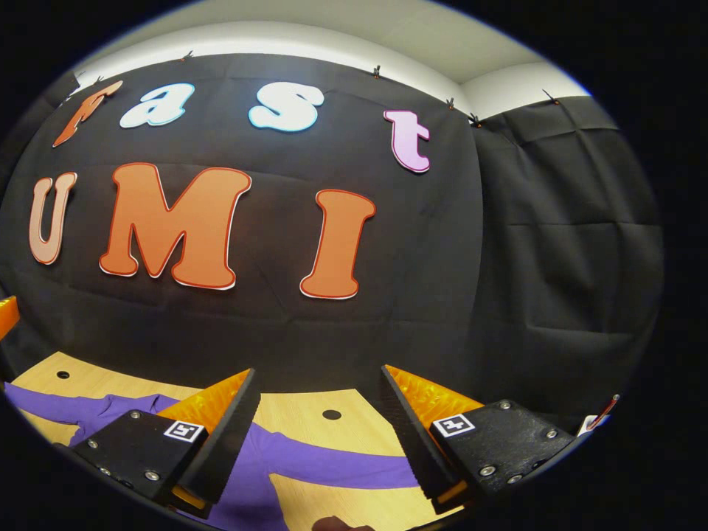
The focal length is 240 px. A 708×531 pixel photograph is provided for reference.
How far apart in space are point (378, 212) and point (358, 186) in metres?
0.091

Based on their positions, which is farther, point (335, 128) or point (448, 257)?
point (448, 257)

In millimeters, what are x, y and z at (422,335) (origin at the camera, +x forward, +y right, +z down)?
(721, 229, 251)

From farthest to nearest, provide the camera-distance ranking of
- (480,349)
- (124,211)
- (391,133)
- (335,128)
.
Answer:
(480,349) > (391,133) > (335,128) > (124,211)

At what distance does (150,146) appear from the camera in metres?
0.324

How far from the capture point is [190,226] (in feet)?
1.330

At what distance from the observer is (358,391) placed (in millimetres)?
715

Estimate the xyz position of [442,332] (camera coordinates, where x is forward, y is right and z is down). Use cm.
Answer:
(74.3, 30.9, 25.4)

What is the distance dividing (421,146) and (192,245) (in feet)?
2.381

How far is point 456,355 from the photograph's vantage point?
0.754 m

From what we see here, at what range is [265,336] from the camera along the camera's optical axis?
534 mm

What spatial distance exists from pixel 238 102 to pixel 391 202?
1.651ft

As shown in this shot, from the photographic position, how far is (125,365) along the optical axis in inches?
14.96

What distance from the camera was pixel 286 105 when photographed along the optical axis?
1.501 feet

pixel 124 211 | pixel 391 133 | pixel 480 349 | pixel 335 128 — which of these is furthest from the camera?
pixel 480 349

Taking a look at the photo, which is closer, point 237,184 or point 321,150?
point 237,184

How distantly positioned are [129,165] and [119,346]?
1.809 ft

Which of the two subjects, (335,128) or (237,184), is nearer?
(237,184)

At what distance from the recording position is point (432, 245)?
0.692 metres

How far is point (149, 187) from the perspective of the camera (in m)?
0.345

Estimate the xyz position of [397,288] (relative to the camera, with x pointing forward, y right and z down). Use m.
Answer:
(0.665, 0.124, 0.074)

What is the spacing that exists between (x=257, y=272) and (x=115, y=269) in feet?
1.184

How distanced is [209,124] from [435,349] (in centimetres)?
101.0
